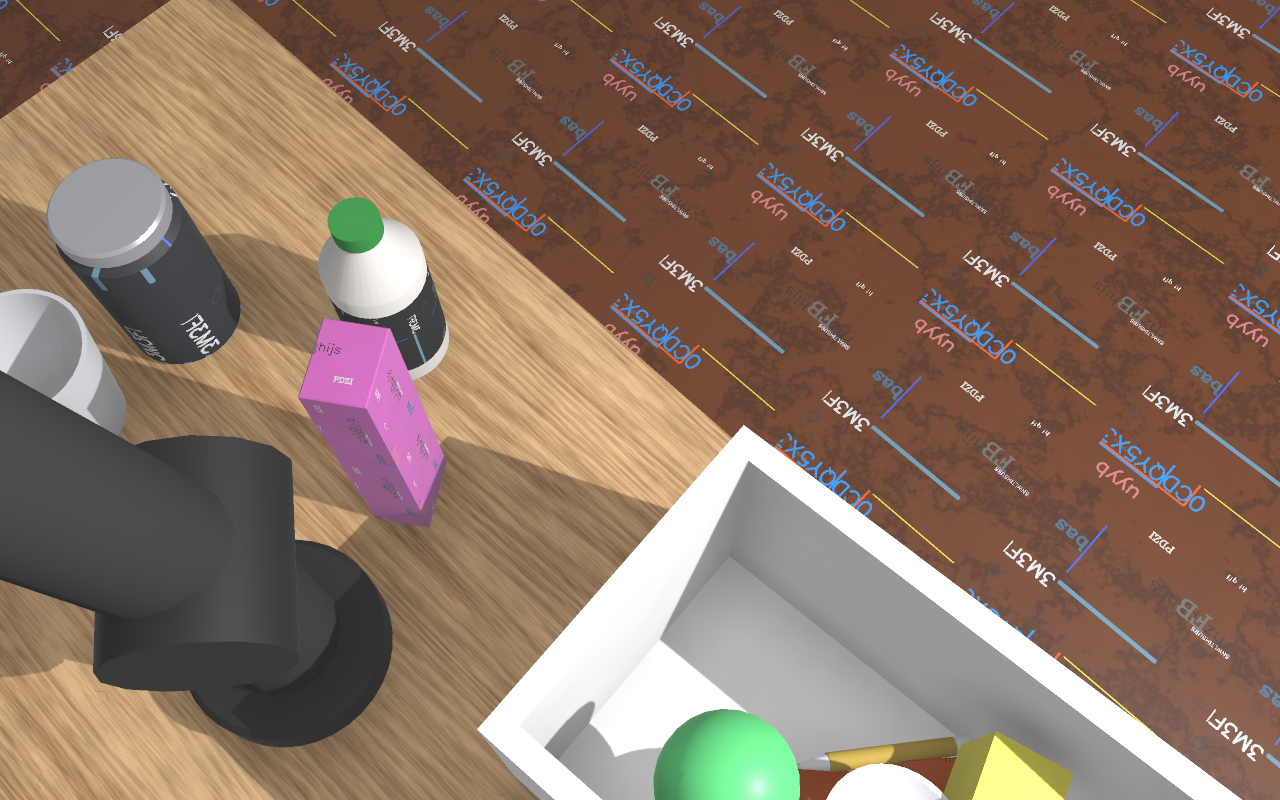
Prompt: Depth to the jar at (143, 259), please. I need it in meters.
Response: About 0.726 m.

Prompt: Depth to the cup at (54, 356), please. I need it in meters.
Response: About 0.808 m.

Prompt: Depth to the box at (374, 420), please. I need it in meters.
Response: About 0.631 m.

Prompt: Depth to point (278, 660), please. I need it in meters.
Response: About 0.584 m.

